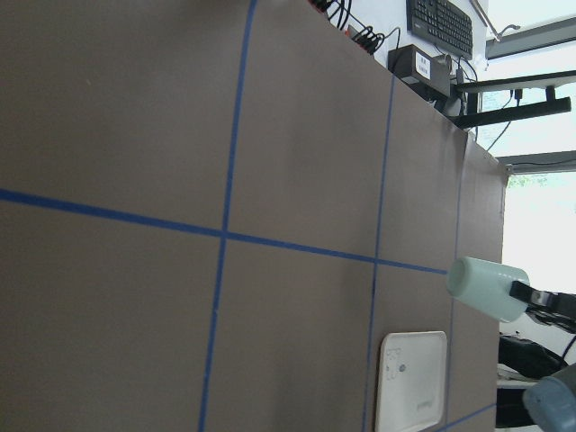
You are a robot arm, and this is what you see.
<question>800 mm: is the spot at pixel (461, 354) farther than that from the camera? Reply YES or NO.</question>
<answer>YES.</answer>
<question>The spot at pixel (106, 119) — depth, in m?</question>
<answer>0.467 m.</answer>
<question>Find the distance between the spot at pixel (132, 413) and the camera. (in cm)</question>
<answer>47.9 cm.</answer>
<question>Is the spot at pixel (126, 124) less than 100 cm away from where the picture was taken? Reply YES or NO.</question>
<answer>YES.</answer>
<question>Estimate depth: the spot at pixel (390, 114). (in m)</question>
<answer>0.890 m.</answer>
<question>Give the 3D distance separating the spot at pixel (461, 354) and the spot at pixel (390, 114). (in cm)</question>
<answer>64.1 cm.</answer>
